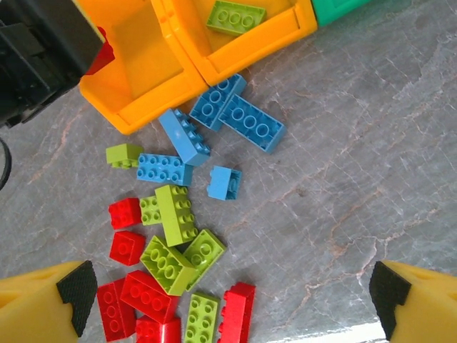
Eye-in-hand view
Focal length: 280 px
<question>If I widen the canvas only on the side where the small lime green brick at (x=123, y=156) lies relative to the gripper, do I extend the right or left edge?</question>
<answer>left</answer>
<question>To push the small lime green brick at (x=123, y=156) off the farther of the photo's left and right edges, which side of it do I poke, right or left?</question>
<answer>left</answer>
